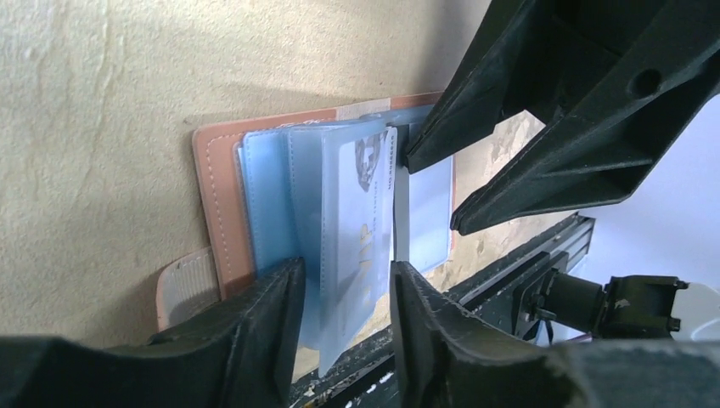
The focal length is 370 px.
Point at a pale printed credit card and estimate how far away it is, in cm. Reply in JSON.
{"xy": [366, 169], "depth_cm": 14.8}
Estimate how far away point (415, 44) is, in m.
0.190
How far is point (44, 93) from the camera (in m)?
0.088
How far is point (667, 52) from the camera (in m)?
0.109
